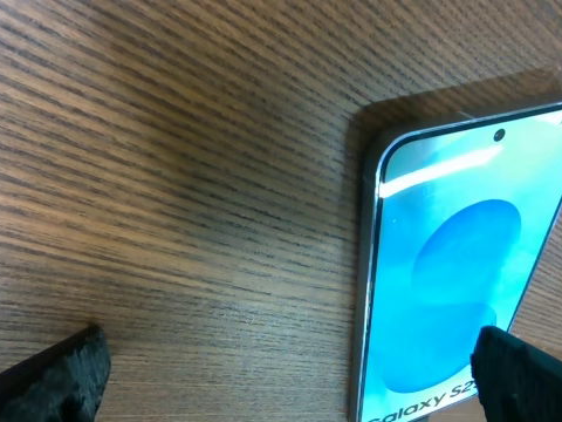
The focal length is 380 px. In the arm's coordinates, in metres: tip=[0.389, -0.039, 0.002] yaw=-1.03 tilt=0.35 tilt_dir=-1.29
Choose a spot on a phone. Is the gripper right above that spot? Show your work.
Phone: pixel (470, 175)
Where the gripper would land: (268, 296)
Error right in the picture ≈ 0.055 m
Error up in the picture ≈ 0.035 m
Picture right, in the arm's axes = (cos(yaw), sin(yaw)) = (cos(-1.03), sin(-1.03)) = (0.515, -0.857)
Picture up, in the arm's axes = (-sin(yaw), cos(yaw)) = (0.857, 0.515)
Move = error right * picture right + error up * picture up = 0.055 * (0.515, -0.857) + 0.035 * (0.857, 0.515) = (0.058, -0.029) m
Target = tip + move = (0.389, -0.039) + (0.058, -0.029) = (0.447, -0.068) m
Length of the move = sqrt(0.058^2 + (-0.029)^2) = 0.065 m
Lined up (within 0.02 m)? 0.065 >= 0.02, so no
